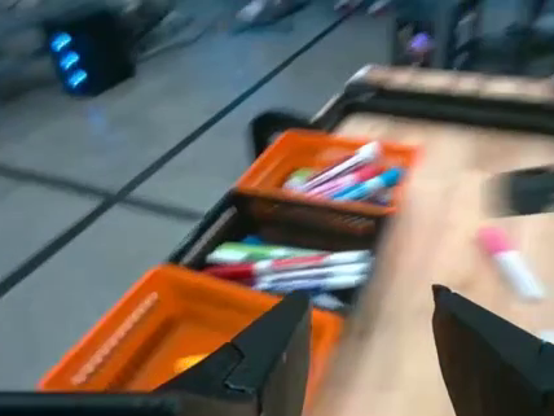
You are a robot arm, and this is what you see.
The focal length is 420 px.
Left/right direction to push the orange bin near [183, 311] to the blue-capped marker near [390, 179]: right.
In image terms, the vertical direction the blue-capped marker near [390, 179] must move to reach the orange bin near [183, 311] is down.
